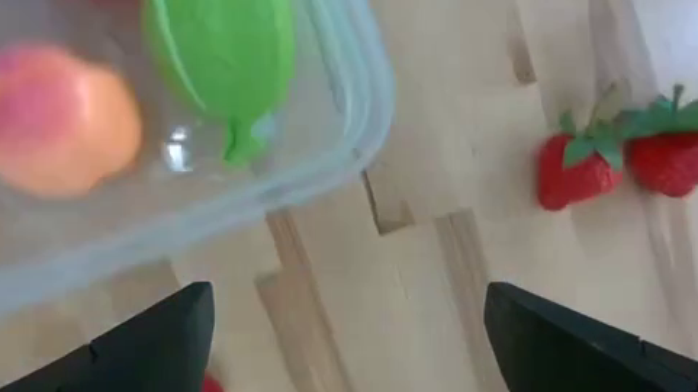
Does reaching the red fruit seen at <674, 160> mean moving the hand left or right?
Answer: right
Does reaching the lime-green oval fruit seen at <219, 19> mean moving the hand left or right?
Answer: left
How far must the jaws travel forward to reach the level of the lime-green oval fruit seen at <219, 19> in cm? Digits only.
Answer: 6.5
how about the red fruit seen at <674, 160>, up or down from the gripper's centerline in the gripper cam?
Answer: up
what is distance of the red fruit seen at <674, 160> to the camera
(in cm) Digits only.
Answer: 19.3
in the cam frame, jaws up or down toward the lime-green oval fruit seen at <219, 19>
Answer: up
